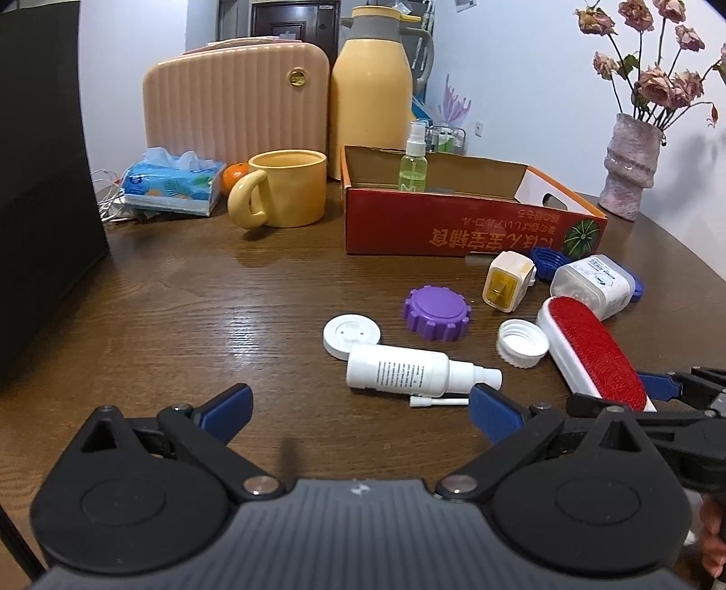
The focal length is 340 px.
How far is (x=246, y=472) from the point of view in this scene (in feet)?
0.207

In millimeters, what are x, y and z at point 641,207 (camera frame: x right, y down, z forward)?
(807, -275, 700)

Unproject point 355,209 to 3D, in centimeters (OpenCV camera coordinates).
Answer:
(-0.6, -8.8, 31.2)

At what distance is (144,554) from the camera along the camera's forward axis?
0.111 feet

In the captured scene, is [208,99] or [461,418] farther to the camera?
[208,99]

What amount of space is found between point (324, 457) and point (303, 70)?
0.493m

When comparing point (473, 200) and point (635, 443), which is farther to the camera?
point (473, 200)

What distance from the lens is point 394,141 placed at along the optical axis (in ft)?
1.675

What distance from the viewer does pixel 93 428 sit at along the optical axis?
68mm

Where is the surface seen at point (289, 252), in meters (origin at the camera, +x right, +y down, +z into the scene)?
(-0.075, -0.053, 0.344)

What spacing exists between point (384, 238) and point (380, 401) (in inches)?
7.13

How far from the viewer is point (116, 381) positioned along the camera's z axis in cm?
19.2

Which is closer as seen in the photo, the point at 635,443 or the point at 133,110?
the point at 635,443

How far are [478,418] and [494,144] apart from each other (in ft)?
6.036

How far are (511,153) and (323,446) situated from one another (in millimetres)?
1677

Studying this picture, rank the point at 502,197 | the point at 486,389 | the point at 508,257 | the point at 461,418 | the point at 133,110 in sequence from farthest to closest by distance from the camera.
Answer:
the point at 133,110
the point at 502,197
the point at 508,257
the point at 461,418
the point at 486,389

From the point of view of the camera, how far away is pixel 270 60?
0.390 meters

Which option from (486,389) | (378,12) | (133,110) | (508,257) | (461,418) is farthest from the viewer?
(133,110)

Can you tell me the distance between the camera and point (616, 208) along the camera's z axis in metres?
0.594

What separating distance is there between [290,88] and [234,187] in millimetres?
220

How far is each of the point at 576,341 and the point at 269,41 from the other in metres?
0.603

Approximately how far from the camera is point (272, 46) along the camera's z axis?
14.94 inches

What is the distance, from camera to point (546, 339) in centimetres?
23.2
